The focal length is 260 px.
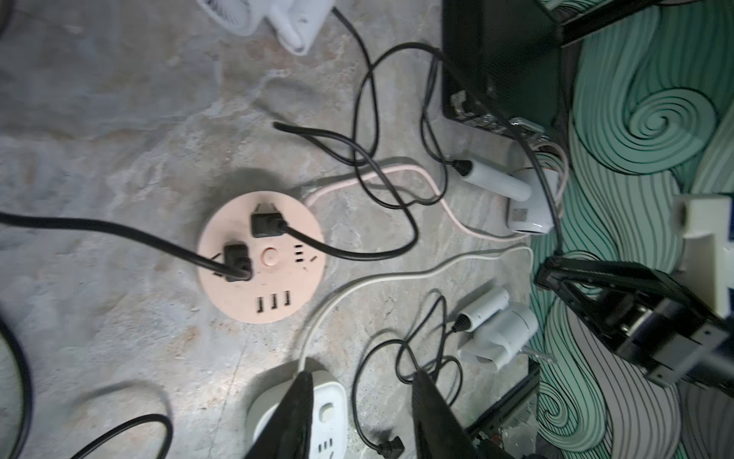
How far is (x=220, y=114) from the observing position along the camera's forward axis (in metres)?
0.223

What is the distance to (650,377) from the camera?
206 millimetres

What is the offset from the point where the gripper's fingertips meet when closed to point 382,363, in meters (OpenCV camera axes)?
(0.027, 0.111, 0.249)

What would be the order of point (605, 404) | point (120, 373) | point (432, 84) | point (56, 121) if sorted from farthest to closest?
point (605, 404), point (432, 84), point (120, 373), point (56, 121)

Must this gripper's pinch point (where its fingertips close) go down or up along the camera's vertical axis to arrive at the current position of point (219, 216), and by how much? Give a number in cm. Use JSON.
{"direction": "up", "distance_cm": 6.4}

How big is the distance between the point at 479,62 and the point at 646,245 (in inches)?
19.07

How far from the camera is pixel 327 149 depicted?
0.278 metres

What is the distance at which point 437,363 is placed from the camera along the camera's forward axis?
1.307ft

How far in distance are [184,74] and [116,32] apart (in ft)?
0.139

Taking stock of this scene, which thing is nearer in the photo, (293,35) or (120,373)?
(120,373)

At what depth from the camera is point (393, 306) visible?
0.351m

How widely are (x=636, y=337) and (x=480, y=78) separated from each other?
31.4 centimetres

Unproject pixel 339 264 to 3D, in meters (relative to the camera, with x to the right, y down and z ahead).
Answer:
(-0.026, 0.033, 0.300)

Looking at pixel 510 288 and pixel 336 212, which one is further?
pixel 510 288

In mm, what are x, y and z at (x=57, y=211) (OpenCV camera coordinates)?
(-203, -14, 171)

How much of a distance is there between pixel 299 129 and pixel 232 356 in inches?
8.36

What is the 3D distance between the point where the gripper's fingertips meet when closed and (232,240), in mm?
159

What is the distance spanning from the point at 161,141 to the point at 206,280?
0.355 feet

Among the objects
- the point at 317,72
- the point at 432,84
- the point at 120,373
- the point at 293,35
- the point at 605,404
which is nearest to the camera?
the point at 120,373

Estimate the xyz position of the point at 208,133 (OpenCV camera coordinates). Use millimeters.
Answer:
(-130, -81, 219)

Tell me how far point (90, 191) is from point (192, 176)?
6.3 cm

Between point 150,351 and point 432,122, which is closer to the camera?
point 150,351

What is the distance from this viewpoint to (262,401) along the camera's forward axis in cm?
24.2

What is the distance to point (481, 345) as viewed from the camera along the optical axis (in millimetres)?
425

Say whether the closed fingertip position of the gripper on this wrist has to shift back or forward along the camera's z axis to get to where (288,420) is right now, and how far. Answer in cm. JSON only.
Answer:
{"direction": "back", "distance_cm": 2.7}

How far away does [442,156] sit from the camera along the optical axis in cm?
37.9

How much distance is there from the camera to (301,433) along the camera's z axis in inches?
2.92
